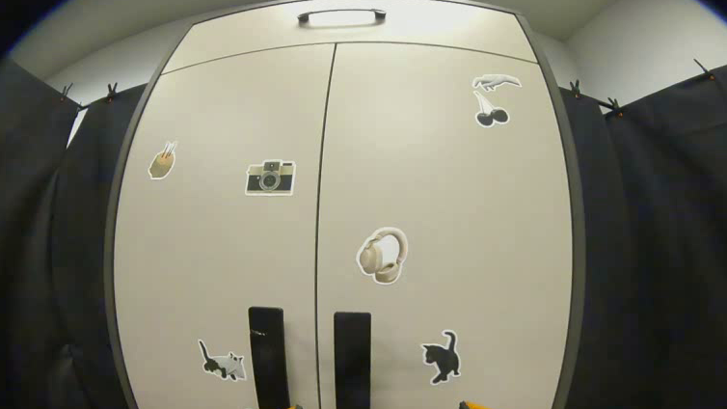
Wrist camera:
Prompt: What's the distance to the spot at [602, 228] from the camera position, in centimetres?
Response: about 85.0 centimetres

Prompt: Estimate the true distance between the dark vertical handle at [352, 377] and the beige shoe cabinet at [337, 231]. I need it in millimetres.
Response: about 164 millimetres

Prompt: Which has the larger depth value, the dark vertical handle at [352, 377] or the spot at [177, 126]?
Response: the spot at [177, 126]

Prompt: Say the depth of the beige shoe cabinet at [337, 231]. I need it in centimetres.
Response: about 30.5 centimetres

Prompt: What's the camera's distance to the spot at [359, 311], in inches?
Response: about 10.9 inches

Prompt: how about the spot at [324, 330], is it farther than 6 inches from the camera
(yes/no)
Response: yes

